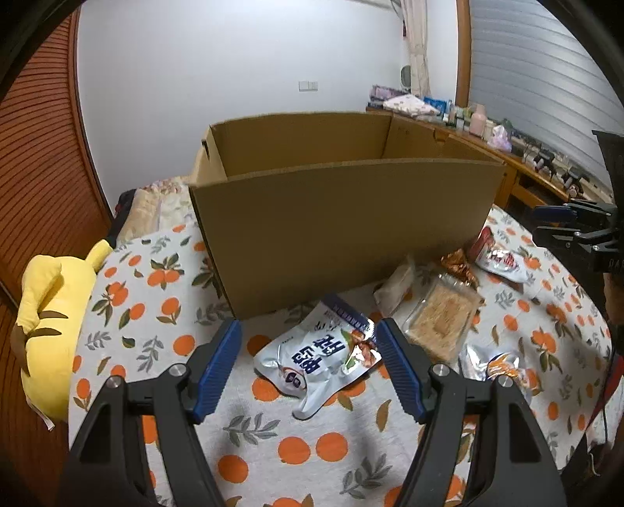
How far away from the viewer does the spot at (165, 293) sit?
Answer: Approximately 21.1 centimeters.
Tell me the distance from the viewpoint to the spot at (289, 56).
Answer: The depth is 140.2 centimeters.
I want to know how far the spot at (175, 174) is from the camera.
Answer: 169.5 centimeters from the camera.
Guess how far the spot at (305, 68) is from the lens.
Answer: It's roughly 151.2 centimeters from the lens.
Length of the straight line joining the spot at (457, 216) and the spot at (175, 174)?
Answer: That's roughly 207.1 centimeters.
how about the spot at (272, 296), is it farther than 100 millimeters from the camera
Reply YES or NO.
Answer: YES.
